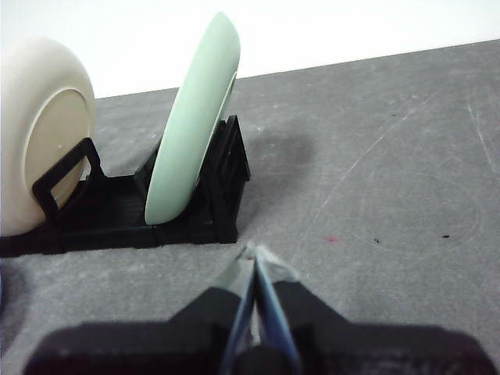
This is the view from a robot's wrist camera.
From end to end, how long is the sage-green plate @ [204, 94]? 17.4 cm.
